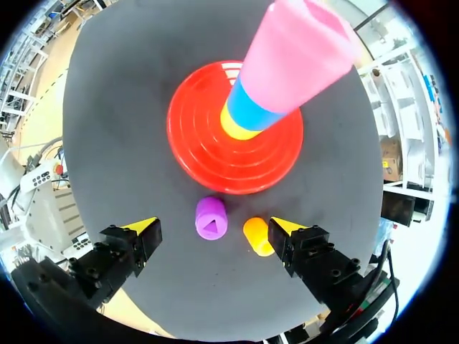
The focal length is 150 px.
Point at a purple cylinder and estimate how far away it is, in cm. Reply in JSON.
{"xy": [211, 216], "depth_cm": 13.6}
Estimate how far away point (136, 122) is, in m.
0.176
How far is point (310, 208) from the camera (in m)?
0.201
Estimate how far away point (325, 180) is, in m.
0.200
